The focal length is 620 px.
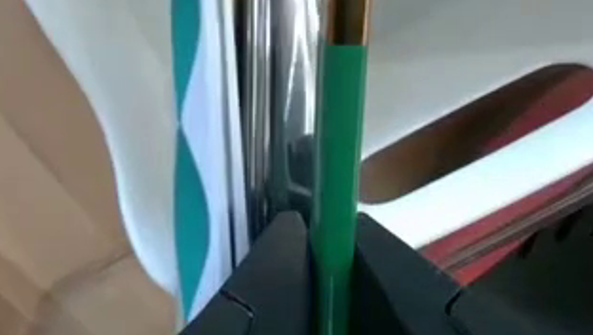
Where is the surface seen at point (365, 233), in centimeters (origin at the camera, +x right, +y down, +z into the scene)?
(1.1, 1.0, 9.6)

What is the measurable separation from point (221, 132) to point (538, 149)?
6.2 centimetres

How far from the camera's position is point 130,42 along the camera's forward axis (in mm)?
168

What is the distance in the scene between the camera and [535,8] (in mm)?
154

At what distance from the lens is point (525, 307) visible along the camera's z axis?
20.5 centimetres

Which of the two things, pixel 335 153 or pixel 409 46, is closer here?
pixel 335 153

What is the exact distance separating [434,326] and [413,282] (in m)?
0.01

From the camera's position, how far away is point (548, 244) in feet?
0.67

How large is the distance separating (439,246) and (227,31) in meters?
0.06

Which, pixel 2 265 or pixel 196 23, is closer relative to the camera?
pixel 196 23

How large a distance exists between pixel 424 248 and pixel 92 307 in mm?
141

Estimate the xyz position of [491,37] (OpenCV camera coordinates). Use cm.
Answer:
(4.9, -3.3, 15.8)

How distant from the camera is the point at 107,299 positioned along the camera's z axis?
0.22 meters

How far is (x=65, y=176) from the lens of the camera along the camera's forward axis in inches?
7.63

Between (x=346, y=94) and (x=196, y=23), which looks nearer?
(x=346, y=94)

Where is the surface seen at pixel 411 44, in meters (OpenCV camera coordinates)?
(0.032, -0.034, 0.173)

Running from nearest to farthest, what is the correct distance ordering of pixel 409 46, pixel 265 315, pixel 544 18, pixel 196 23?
pixel 265 315
pixel 196 23
pixel 544 18
pixel 409 46

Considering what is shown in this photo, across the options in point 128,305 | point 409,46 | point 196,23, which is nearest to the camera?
point 196,23

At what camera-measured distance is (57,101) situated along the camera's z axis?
182 mm

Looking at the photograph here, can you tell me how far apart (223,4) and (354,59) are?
0.04m

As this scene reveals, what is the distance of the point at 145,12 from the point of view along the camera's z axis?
170mm

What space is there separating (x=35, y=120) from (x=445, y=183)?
125mm

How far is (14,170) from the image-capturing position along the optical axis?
0.625ft
